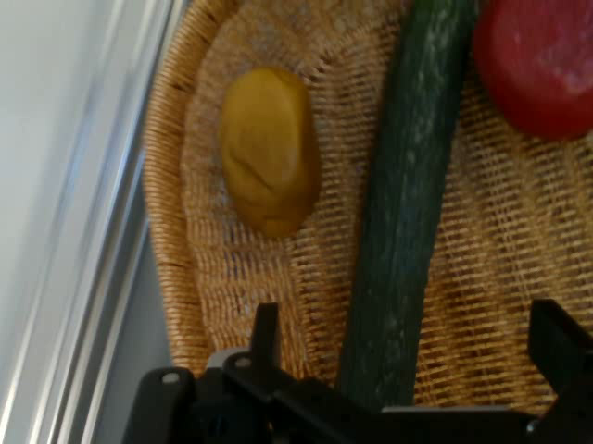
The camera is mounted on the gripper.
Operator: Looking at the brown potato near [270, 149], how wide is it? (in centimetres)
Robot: 5 centimetres.
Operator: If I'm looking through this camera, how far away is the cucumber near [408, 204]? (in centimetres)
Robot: 27 centimetres.
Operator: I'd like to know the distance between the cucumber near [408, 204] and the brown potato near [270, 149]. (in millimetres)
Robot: 75 millimetres.
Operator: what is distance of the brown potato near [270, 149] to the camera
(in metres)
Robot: 0.29 metres.
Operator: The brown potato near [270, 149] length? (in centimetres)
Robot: 9 centimetres.
